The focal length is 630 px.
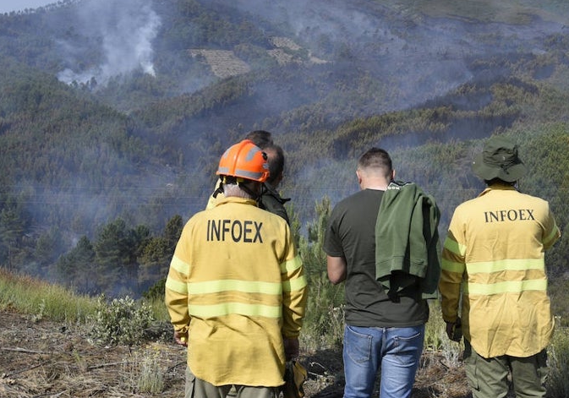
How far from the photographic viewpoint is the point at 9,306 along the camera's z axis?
6642 millimetres

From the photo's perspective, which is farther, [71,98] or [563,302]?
[71,98]

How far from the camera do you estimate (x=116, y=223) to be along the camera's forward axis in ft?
73.7

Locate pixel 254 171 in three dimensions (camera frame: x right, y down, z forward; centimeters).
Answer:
(-14, -13, 298)

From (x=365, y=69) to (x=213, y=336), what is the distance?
53203 mm

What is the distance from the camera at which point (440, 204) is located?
21.9 m

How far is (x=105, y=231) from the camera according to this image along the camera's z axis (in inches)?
846

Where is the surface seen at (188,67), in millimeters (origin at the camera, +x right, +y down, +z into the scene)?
(-9519, -13015, 61400)

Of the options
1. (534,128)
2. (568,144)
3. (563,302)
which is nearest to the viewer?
(563,302)

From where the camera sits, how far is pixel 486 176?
11.1 feet

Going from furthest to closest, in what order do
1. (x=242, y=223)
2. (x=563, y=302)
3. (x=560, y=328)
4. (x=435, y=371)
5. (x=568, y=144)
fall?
(x=568, y=144) → (x=563, y=302) → (x=560, y=328) → (x=435, y=371) → (x=242, y=223)

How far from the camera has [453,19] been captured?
65949 mm

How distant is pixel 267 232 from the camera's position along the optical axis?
2909 mm

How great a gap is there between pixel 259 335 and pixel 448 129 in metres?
34.6

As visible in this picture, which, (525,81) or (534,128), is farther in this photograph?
(525,81)

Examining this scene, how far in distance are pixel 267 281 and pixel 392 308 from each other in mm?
613

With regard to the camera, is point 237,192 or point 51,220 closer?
point 237,192

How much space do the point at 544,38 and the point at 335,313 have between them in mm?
58035

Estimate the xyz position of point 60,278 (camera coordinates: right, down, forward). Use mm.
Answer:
(-7297, 2576, 20444)

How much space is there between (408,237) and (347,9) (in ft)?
240

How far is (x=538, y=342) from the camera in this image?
10.7ft

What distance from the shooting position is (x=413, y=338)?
3076 mm

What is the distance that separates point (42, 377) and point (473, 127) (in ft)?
111
